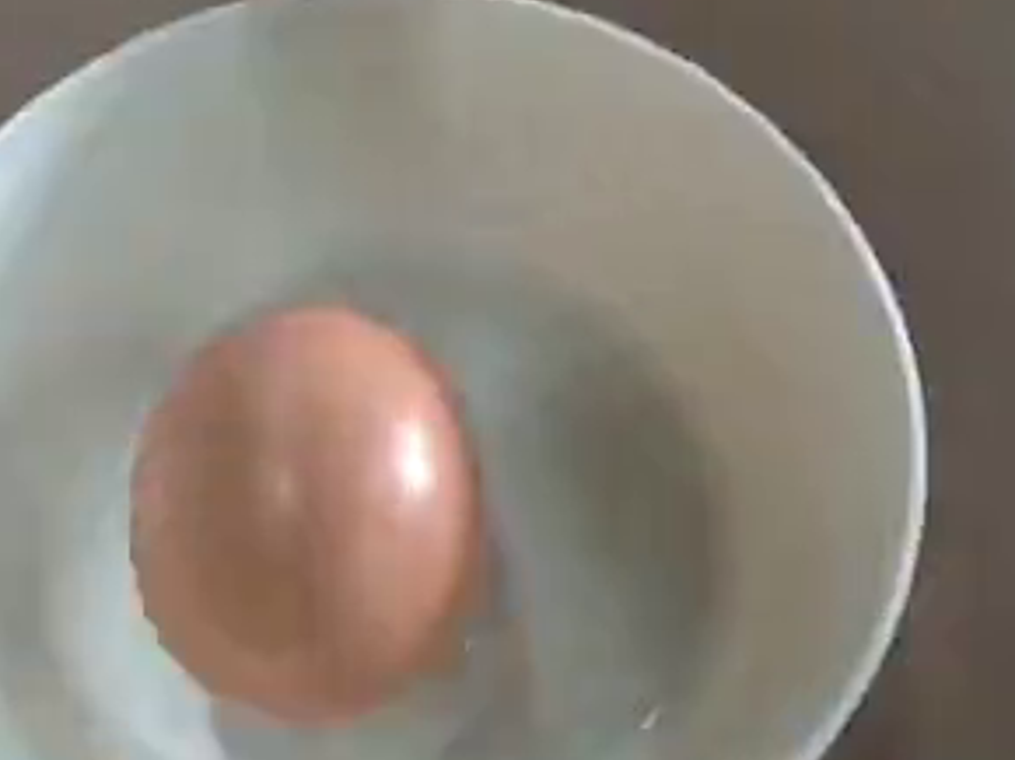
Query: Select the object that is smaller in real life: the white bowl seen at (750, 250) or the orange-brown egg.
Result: the orange-brown egg
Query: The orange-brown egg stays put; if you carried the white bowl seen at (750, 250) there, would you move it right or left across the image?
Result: left
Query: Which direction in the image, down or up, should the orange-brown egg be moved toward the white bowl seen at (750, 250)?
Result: up
